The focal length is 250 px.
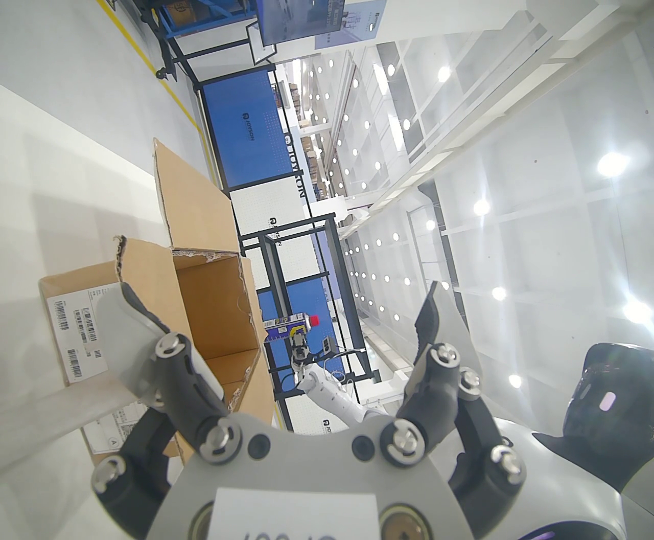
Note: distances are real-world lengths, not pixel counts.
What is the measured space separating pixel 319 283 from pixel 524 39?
4.738 meters

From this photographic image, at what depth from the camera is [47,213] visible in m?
0.279

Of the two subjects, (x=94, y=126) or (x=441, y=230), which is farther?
(x=441, y=230)

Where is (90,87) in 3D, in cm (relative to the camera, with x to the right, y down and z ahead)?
(-125.5, -105.7, 125.0)

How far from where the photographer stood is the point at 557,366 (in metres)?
3.679

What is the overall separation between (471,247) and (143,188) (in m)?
5.813

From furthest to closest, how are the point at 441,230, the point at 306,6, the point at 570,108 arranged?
the point at 441,230
the point at 570,108
the point at 306,6

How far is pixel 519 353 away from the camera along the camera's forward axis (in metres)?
4.336

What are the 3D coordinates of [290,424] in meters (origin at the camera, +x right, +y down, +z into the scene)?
(-0.321, 2.163, 3.492)

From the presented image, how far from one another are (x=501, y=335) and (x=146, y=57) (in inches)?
262.02

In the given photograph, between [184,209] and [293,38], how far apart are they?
124.79 inches

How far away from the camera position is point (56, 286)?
0.834 ft

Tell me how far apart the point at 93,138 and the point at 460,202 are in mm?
5808

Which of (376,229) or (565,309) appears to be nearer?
(565,309)

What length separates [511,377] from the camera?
15.091ft

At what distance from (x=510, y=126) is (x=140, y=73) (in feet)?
17.029

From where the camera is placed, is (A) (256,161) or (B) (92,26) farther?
(A) (256,161)

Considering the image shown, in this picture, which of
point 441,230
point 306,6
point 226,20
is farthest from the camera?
point 441,230

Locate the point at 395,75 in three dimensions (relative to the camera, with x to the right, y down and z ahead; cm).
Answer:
(177.7, -424.5, 502.3)

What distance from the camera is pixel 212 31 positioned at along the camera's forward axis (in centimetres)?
257.9

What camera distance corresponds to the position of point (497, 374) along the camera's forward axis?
490.9 centimetres

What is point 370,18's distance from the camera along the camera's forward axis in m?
2.873

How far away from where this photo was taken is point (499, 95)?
3652 mm
